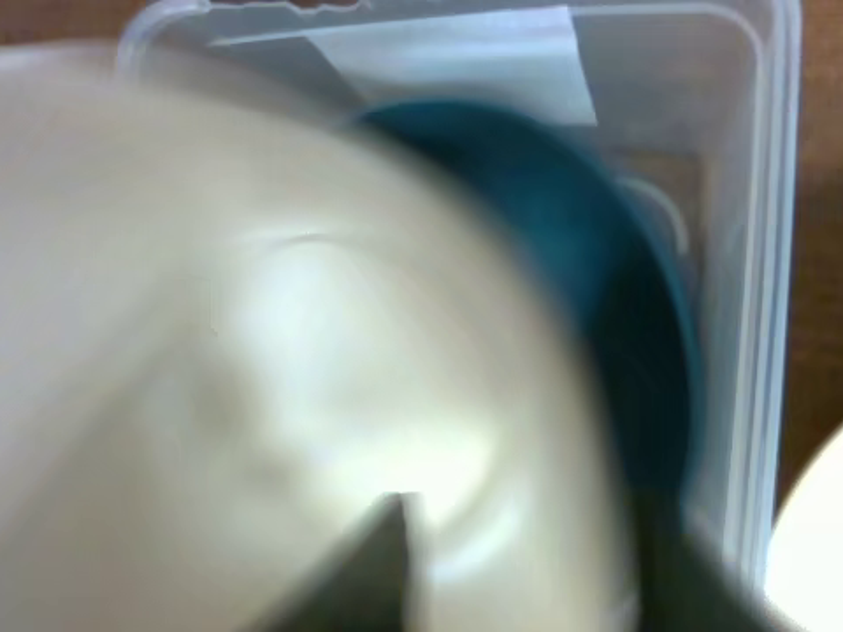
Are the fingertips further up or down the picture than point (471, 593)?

The fingertips are further up in the picture.

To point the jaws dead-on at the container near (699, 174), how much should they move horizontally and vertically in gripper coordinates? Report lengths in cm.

To center the container near (699, 174) on the tool axis, the gripper moves 7.1 centimeters to the right and 3.0 centimeters up.

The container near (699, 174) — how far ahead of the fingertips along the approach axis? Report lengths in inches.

Counting only the direction the gripper points, the container near (699, 174) is ahead of the jaw tips by 5.6 inches.

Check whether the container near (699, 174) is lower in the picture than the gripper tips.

No.

